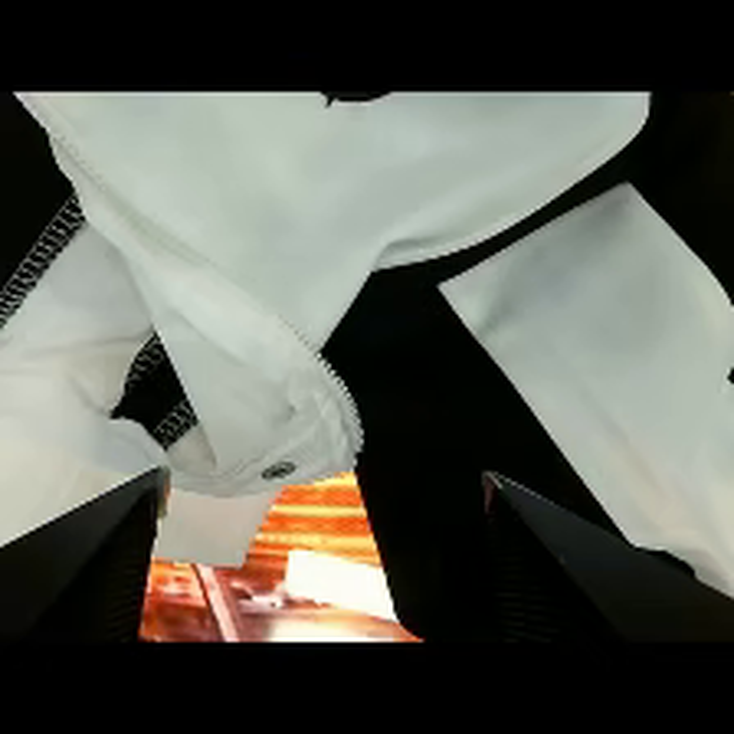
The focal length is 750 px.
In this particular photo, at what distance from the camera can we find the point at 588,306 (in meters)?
0.23

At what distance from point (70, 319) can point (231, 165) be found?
8.3 centimetres

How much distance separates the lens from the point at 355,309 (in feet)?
0.81

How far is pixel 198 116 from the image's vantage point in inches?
8.88

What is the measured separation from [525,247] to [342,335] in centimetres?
6.5

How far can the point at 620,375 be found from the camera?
9.41 inches

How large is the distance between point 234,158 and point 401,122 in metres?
0.05

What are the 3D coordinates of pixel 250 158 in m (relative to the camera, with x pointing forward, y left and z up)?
(0.229, 0.021, 0.076)

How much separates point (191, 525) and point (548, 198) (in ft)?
0.55

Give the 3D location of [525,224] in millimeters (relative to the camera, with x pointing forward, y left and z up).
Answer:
(231, -64, 56)

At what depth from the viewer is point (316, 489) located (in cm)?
26.9

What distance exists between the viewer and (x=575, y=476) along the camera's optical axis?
0.25 m

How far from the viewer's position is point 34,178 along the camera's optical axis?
254 mm

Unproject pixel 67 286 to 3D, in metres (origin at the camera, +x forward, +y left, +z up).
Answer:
(0.262, 0.088, 0.042)

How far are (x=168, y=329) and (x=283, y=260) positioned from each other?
42mm

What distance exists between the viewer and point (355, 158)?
22.9cm

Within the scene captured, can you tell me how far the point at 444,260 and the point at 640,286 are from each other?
2.37 inches

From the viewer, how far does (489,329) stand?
0.24 metres
